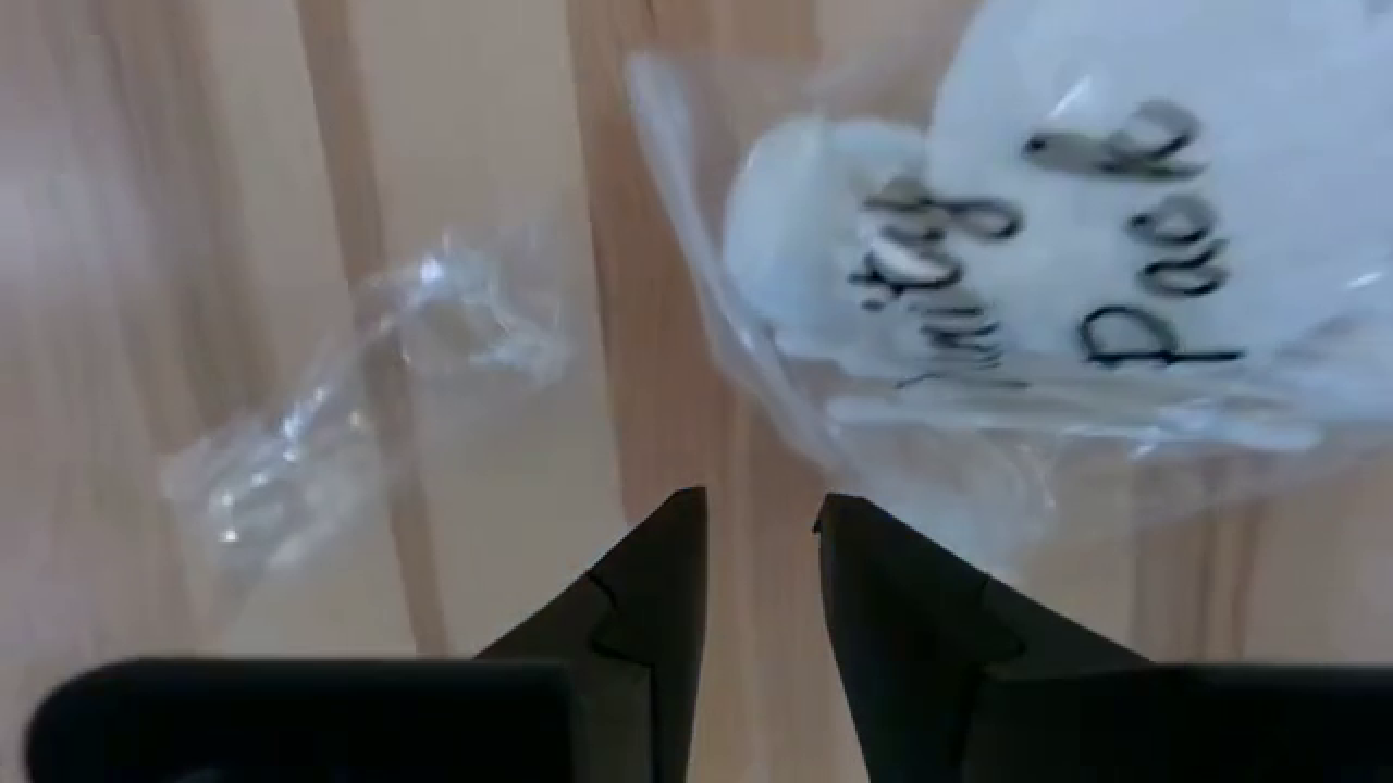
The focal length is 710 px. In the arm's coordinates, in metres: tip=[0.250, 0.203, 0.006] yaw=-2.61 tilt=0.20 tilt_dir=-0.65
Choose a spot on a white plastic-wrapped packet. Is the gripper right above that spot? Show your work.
White plastic-wrapped packet: at (1037, 249)
Where the gripper would land: (765, 484)
Offset right in the image ≈ 0.031 m
Offset up in the image ≈ 0.040 m
Image right, in the arm's axes = (cos(yaw), sin(yaw)) = (cos(-2.61), sin(-2.61)) = (-0.862, -0.507)
Image up, in the arm's axes = (-sin(yaw), cos(yaw)) = (0.507, -0.862)
Move = offset right * image right + offset up * image up = 0.031 * (-0.862, -0.507) + 0.040 * (0.507, -0.862) = (-0.006, -0.050) m
Goal = tip + move = (0.250, 0.203) + (-0.006, -0.050) = (0.244, 0.153) m
Distance to move = sqrt((-0.006)^2 + (-0.050)^2) = 0.050 m
Lined up (within 0.02 m)? 0.050 >= 0.02, so no
